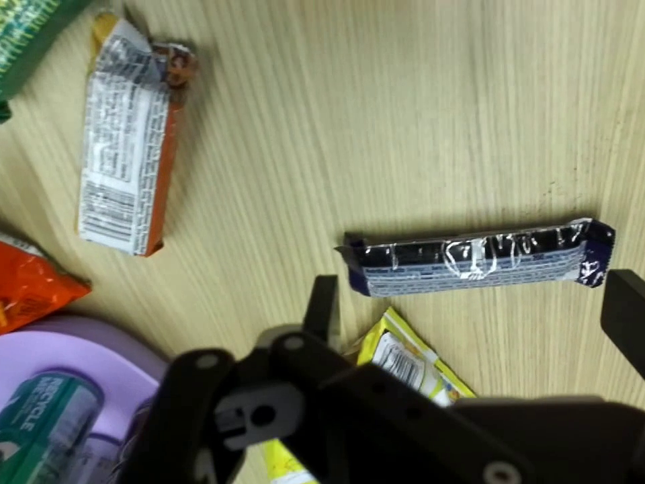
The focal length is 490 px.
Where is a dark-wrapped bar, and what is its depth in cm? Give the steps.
Location: (476, 261)
Opposite edges: (346, 263), (612, 251)
Size in pixels = sqrt((612 - 346)^2 + (263 - 251)^2) = 266 px
True size ≈ 15.5 cm
Depth = focal length * true size / size in pixels = 490 * 15.5 / 266 = 28.6 cm
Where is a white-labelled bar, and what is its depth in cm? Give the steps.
Location: (121, 148)
Opposite edges: (121, 251), (147, 36)
Size in pixels = sqrt((147 - 121)^2 + (251 - 36)^2) = 217 px
True size ≈ 11.4 cm
Depth = focal length * true size / size in pixels = 490 * 11.4 / 217 = 25.7 cm
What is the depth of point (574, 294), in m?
0.328
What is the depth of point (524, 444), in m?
0.085
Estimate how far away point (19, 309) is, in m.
0.293
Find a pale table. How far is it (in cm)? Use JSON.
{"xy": [415, 135], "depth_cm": 26.5}
